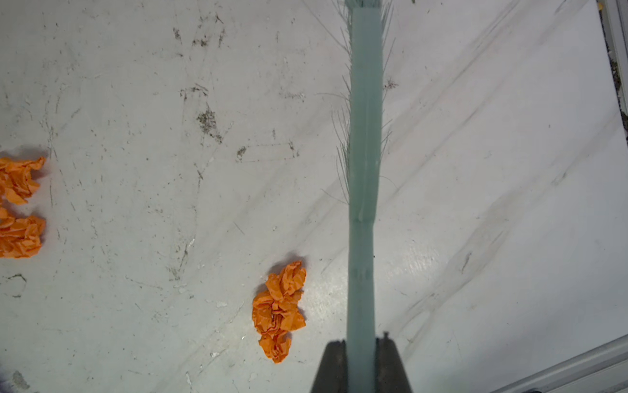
Query: Next: pixel 530,322 or the mint brush seen at 367,118, which is closer to the camera? Return JSON.
Result: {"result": "mint brush seen at 367,118"}
Query: Next: pixel 593,111 or pixel 624,355, which is closer to the camera? Return JSON.
Result: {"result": "pixel 593,111"}
Query: Give me the depth of pixel 314,99. Use mm. Return JSON.
Result: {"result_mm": 274}
Query: Please determine how far apart pixel 593,111 and the mint brush seen at 367,118 are. Use mm. Return JSON.
Result: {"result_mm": 290}
Query: Give me the direct distance from pixel 314,99 to pixel 624,355. Use mm. Return JSON.
Result: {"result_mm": 395}
Query: Give the depth of pixel 136,17 relative to the camera. Use mm. Return JSON.
Result: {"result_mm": 271}
Query: Estimate the camera's range to pixel 76,143. Use mm. Return JSON.
Result: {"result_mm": 295}
